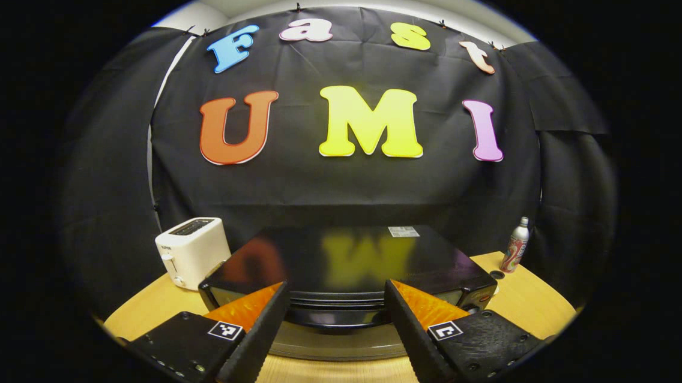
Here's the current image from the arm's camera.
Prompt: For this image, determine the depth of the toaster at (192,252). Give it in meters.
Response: approximately 0.296m

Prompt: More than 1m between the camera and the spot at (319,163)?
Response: no

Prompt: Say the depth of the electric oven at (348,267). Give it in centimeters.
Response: approximately 18.7cm

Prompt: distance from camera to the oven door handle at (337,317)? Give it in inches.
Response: approximately 4.8in

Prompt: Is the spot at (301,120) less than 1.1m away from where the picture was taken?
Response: yes

